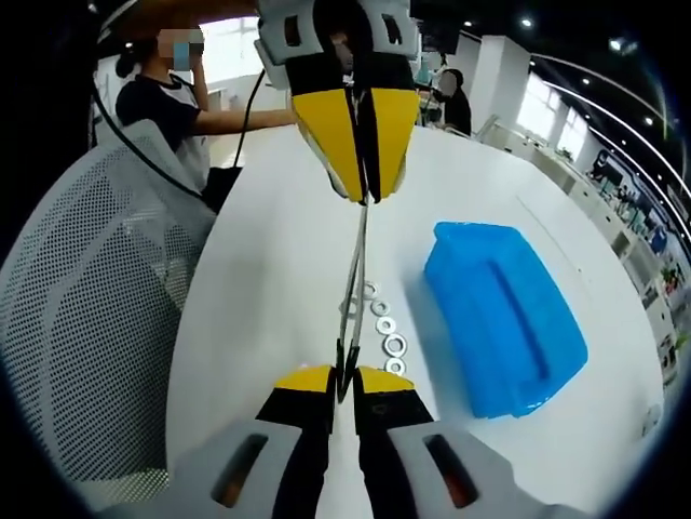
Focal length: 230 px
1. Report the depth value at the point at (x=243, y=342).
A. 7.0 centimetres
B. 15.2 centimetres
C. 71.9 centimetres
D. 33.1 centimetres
B
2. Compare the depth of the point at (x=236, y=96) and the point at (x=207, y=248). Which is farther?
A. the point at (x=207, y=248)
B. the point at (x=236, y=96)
B
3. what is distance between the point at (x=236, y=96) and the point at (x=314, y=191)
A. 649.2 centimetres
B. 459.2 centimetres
B
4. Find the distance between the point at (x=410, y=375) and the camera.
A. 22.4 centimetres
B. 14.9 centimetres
B
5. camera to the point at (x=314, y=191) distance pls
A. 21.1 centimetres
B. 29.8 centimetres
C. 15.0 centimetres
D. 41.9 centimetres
B
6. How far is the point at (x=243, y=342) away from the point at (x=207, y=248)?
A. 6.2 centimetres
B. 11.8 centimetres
B
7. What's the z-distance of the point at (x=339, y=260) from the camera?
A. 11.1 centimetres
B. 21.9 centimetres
B
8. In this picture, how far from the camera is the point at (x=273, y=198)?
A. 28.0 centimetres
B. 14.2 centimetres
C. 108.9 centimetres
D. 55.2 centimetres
A
